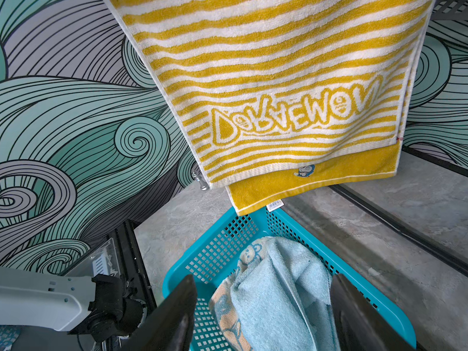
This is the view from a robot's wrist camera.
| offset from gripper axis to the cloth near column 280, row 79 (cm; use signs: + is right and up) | [2.5, 7.5] |
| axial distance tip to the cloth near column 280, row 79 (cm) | 21.6 |
